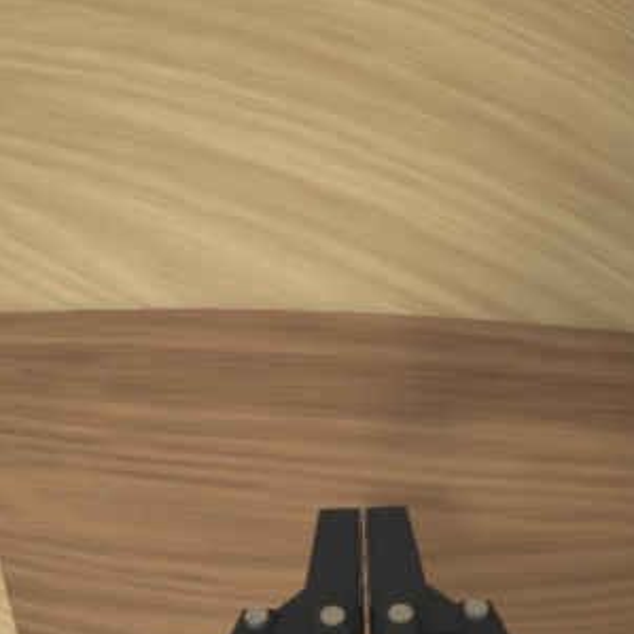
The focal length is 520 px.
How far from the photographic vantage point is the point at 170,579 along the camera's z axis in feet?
0.52

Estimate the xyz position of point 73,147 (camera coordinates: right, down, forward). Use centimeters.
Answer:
(-8.6, -6.2, 16.4)

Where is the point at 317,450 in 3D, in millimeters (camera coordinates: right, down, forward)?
(0, 40, 151)

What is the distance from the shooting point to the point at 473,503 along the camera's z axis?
14.4cm

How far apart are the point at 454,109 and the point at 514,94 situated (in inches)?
0.78

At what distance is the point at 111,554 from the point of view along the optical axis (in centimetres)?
16.1

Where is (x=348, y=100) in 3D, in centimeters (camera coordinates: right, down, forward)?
(0.9, -6.7, 15.1)

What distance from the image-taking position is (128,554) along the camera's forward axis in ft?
0.53

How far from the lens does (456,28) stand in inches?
5.75

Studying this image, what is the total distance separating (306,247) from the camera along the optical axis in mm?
152

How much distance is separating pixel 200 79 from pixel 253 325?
0.276 feet

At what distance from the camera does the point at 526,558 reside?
141mm

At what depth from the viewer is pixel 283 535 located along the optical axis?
152 millimetres

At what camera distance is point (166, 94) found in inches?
6.26
